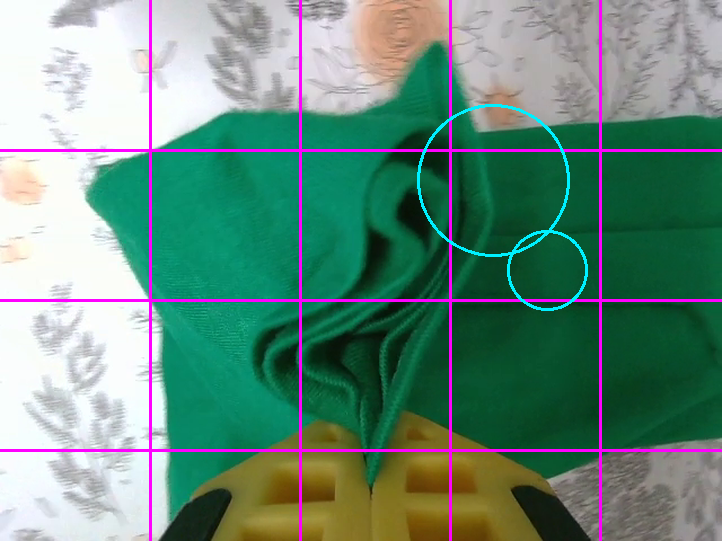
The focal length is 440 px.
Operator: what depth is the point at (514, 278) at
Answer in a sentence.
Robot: The point at (514, 278) has a depth from the camera of 19.9 centimeters.
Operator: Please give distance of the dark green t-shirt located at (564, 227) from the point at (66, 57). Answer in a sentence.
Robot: As the crow flies, the dark green t-shirt located at (564, 227) to the point at (66, 57) is 21.6 centimeters.
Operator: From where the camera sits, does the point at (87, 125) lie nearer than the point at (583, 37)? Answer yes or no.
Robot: Yes.
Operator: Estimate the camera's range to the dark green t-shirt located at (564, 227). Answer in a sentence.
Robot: From the viewpoint of this photo, the dark green t-shirt located at (564, 227) is 20.2 centimeters away.
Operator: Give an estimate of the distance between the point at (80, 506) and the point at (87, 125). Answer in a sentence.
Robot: Going straight from the point at (80, 506) to the point at (87, 125) covers 16.2 centimeters.
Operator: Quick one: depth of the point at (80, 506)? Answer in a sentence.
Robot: The distance from the camera to the point at (80, 506) is 19.1 centimeters.
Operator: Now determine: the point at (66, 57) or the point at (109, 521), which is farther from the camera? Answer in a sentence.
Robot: Depth comparison of the point at (66, 57) and the point at (109, 521): the farther is the point at (109, 521).
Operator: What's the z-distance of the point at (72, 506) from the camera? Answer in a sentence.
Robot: The range from the camera to the point at (72, 506) is 19.1 centimeters.
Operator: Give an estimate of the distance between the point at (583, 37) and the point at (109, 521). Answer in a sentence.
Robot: The Euclidean distance from the point at (583, 37) to the point at (109, 521) measures 30.4 centimeters.
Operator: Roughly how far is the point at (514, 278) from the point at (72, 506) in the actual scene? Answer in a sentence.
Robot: Taking depth into account, the point at (514, 278) and the point at (72, 506) are 22.0 centimeters apart.
